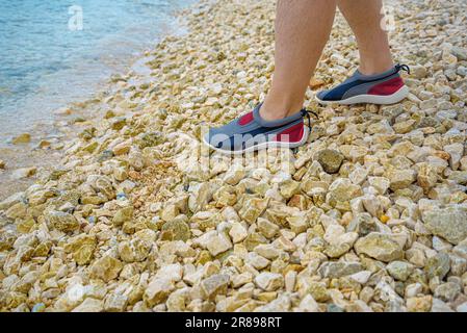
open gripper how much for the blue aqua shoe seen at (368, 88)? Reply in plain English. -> The blue aqua shoe seen at (368, 88) is roughly 8.4 centimeters across.
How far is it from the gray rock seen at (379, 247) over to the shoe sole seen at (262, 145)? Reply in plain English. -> In the real scene, the gray rock seen at (379, 247) and the shoe sole seen at (262, 145) are separated by 46.7 centimeters, point to point.
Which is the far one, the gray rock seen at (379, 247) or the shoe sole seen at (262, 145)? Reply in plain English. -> Of the gray rock seen at (379, 247) and the shoe sole seen at (262, 145), the one with the larger depth is the shoe sole.
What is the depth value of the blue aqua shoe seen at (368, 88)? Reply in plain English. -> Looking through the camera, the blue aqua shoe seen at (368, 88) is about 150.2 centimeters away.
